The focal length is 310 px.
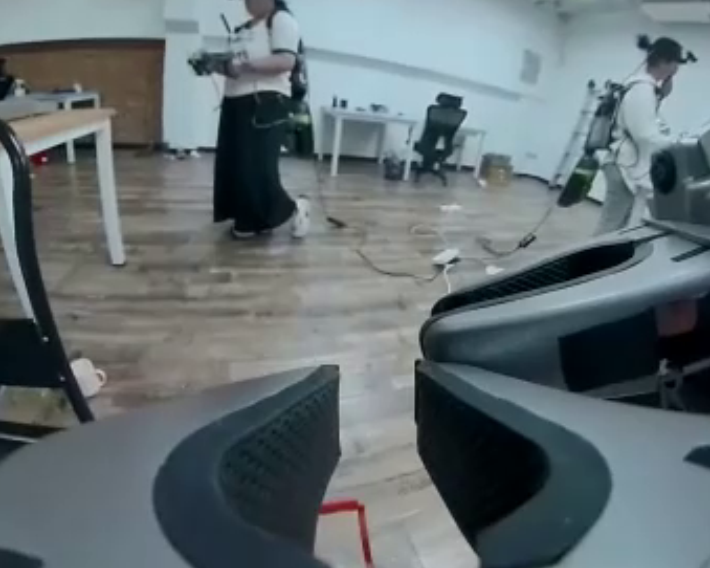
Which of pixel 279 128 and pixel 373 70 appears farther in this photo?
pixel 373 70

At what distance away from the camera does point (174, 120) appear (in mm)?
3249

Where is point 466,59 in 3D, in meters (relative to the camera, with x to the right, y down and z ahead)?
(1.609, -3.187, 3.669)

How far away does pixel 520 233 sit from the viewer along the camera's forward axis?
2554mm

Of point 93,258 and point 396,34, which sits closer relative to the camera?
point 93,258

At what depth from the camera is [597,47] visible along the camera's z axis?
10.388 feet

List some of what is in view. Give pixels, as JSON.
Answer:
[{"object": "wooden counter", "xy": [68, 124]}]

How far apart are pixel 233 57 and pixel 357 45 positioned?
288.2 centimetres

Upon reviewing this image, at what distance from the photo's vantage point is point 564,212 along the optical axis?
3.37m

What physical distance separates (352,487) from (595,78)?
5.73 metres

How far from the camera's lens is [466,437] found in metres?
0.09

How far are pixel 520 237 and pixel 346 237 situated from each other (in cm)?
148.9

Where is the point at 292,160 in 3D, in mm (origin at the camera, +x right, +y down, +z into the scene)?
(-833, -1568, 3853)

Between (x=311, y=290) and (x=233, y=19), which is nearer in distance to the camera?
(x=311, y=290)

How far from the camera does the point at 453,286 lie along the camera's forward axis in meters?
1.70

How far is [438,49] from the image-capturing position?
3.52 m

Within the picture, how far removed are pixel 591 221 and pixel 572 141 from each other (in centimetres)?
180.4

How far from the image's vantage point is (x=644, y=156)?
1.18m
